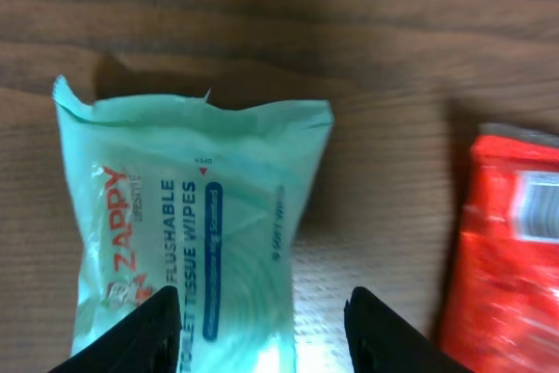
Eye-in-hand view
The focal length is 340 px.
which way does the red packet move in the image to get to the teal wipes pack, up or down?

up

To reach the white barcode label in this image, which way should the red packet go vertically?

up

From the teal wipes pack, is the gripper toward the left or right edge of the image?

right

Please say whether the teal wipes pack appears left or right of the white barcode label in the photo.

left

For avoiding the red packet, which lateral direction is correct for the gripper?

left

